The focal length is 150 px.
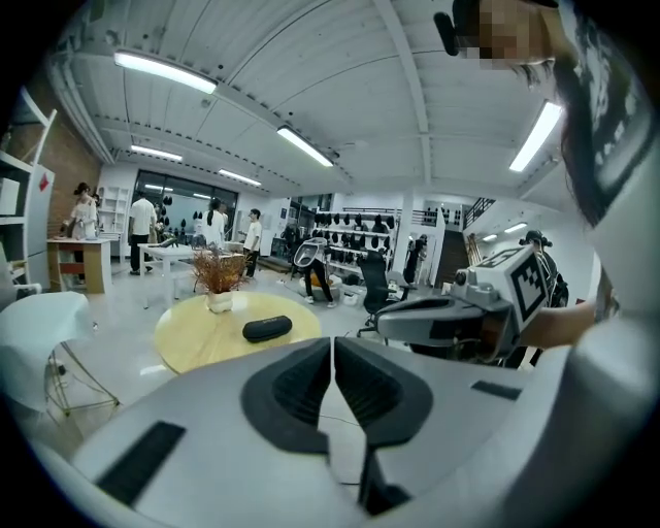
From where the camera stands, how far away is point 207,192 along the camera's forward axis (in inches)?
156.58

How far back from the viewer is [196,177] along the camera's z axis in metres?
3.40

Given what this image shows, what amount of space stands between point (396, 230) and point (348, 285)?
5.023ft

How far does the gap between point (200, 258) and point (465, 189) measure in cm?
404.4

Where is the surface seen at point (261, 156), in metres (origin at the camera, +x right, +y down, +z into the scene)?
(-1.564, -2.402, 2.943)

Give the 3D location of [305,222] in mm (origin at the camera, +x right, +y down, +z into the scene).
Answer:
(-878, -1416, 5355)

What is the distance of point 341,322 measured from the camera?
211.4 centimetres

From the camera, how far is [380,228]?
291.7cm

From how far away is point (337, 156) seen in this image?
86.74 inches

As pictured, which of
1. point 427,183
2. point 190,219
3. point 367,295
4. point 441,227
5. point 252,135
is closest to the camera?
point 367,295

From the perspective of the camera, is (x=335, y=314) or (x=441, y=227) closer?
(x=335, y=314)

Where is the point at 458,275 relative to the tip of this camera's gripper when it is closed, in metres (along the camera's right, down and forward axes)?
(0.156, -0.036, 0.056)

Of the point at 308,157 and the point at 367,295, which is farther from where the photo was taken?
the point at 308,157

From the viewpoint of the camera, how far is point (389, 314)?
0.15 metres

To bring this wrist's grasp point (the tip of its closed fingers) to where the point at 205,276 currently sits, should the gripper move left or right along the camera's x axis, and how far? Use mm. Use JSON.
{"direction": "left", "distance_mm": 441}

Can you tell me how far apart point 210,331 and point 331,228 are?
3.31 m

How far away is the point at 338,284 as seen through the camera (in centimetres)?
307.1

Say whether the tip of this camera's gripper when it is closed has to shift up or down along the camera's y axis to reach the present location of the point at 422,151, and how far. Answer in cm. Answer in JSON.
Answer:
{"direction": "up", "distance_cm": 183.8}

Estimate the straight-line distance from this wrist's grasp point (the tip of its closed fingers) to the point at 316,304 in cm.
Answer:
257.5

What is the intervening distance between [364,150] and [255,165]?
2.78 m

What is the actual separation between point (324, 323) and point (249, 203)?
4.71 metres

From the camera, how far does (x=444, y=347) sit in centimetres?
12.3

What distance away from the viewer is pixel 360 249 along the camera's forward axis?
3.14 m

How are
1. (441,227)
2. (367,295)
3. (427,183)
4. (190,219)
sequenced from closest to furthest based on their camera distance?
1. (367,295)
2. (427,183)
3. (190,219)
4. (441,227)

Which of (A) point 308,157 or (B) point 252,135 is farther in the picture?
(A) point 308,157

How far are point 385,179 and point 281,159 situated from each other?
2.48 m

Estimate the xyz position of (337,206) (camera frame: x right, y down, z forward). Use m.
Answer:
(0.258, -2.008, 5.425)
